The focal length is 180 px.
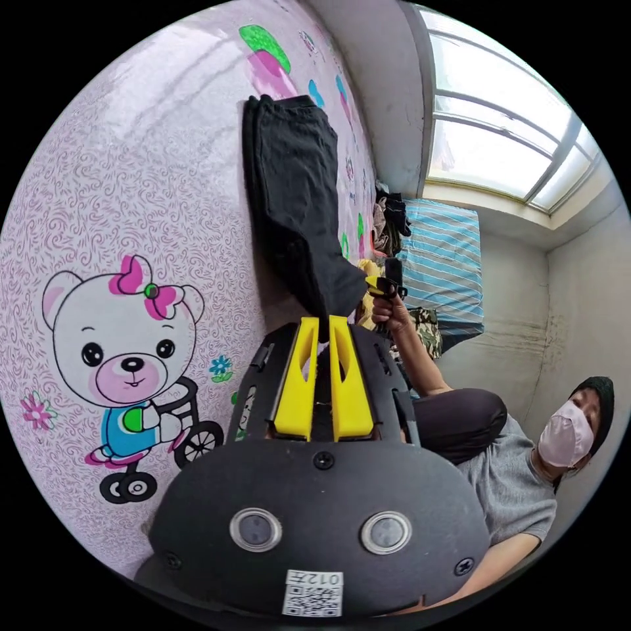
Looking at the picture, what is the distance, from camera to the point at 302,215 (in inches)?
8.20

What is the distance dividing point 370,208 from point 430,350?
0.952m

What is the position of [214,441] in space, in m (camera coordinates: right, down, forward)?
(-0.091, 0.107, 0.128)

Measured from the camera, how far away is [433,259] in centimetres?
122.0

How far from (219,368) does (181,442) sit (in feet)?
0.222

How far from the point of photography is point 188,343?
4.20 inches

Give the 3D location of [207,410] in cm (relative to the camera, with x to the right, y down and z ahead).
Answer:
(-8.8, 7.2, 12.3)

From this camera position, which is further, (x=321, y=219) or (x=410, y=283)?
(x=410, y=283)

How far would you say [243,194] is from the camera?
130 mm

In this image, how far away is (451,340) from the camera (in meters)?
1.303

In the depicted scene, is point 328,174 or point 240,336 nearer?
point 240,336

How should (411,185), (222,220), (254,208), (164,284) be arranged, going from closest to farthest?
1. (164,284)
2. (222,220)
3. (254,208)
4. (411,185)

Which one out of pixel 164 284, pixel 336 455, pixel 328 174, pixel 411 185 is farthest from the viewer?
pixel 411 185

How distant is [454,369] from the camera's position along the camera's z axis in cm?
151.0

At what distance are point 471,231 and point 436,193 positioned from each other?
489mm

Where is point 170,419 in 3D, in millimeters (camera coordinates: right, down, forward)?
(-100, 68, 91)

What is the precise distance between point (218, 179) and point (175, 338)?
0.119 meters

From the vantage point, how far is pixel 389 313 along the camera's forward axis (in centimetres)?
40.2

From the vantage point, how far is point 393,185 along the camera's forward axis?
126.1 cm

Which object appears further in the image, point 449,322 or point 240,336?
point 449,322

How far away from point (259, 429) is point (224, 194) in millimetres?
155

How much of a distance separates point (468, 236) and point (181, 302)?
1824mm

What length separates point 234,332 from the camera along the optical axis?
0.482ft
